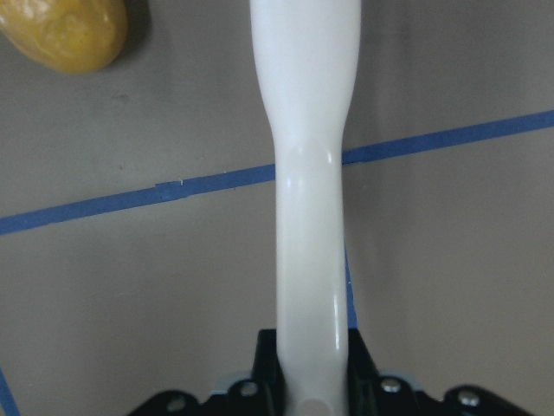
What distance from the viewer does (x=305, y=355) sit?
0.126 meters

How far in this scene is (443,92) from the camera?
235 millimetres

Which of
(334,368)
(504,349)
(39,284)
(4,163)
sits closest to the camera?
(334,368)

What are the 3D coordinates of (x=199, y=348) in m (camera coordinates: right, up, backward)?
(-0.056, -0.097, -0.270)

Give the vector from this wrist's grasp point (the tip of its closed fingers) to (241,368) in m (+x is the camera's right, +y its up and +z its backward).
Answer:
(-0.039, -0.053, -0.116)

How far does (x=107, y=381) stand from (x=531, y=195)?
306 millimetres

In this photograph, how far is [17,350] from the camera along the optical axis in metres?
0.264

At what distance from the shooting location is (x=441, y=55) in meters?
0.230

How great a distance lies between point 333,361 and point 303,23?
0.109 m

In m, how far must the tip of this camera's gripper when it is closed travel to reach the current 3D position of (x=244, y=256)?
0.105

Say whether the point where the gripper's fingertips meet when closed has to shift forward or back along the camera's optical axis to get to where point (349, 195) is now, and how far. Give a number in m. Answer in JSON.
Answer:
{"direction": "forward", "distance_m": 0.088}

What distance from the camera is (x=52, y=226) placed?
244 mm

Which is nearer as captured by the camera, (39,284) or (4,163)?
(4,163)

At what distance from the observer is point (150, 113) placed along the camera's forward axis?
230 millimetres

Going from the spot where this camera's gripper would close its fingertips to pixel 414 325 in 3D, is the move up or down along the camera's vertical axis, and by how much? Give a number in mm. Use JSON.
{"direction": "down", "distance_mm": 22}

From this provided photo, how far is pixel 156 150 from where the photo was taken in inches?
9.27

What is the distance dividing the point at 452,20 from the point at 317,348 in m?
0.199

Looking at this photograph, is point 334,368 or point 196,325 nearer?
point 334,368

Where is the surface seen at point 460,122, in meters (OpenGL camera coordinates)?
(0.107, 0.050, -0.240)

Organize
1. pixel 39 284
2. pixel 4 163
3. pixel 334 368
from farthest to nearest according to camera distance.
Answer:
pixel 39 284, pixel 4 163, pixel 334 368

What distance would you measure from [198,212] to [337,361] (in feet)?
0.478

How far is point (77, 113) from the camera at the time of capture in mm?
228

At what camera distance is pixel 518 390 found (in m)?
0.290

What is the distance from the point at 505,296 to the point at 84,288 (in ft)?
0.912

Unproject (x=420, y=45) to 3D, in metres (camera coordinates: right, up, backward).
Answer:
(0.079, 0.091, -0.228)

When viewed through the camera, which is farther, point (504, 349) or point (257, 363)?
point (504, 349)

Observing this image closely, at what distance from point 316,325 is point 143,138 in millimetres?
160
